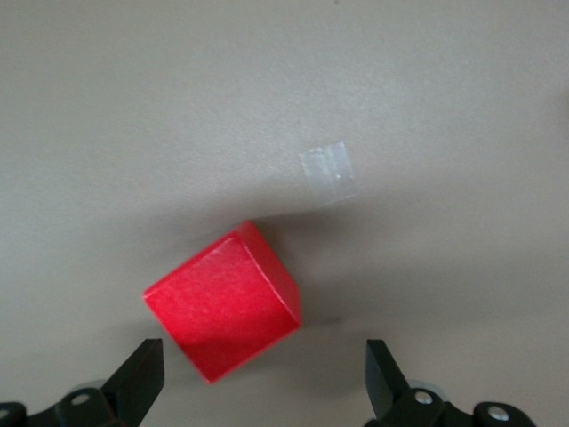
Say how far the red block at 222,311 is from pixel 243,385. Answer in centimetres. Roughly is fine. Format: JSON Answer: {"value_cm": 8}
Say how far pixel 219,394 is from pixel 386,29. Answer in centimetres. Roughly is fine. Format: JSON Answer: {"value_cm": 22}
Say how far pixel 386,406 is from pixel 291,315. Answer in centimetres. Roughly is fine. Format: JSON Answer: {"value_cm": 5}
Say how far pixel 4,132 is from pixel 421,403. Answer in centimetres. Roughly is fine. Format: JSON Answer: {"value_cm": 23}
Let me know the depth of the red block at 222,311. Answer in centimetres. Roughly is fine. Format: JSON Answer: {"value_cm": 14}
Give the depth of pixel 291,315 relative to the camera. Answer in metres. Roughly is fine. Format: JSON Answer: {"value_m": 0.14}
